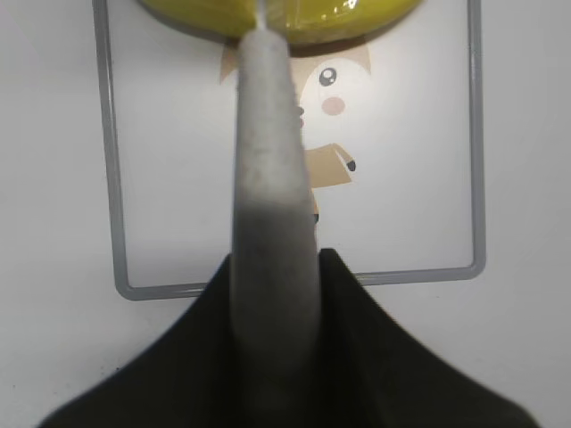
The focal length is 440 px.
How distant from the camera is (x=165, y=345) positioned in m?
0.077

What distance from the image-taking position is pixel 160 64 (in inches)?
10.11

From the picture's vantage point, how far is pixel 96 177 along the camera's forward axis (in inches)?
10.48

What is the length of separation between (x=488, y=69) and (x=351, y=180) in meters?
0.103

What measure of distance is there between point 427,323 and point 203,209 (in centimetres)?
15.6

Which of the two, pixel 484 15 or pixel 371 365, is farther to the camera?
pixel 484 15

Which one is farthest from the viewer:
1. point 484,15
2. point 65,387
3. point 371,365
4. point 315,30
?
point 65,387

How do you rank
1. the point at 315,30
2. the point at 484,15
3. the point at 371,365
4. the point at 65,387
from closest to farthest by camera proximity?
the point at 371,365
the point at 315,30
the point at 484,15
the point at 65,387

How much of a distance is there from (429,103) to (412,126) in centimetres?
1.6

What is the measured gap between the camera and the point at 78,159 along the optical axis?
0.265 metres

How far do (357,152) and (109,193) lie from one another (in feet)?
0.495

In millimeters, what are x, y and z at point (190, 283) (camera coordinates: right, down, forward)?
(-59, 53, 267)

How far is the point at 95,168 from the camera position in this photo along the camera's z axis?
26.6 centimetres

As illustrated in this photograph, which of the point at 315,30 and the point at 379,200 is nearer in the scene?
the point at 315,30

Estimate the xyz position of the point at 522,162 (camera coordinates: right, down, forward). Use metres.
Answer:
(0.141, -0.021, 0.265)

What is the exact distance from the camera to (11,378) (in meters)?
0.278

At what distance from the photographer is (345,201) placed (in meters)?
0.263

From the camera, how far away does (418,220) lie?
26.4 cm

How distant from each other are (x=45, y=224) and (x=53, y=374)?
0.314 feet

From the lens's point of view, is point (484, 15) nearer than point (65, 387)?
Yes

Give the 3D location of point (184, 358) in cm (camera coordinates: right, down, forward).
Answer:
(-1.7, 2.7, 7.3)

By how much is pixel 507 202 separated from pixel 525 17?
108 mm

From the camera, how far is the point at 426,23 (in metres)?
0.254
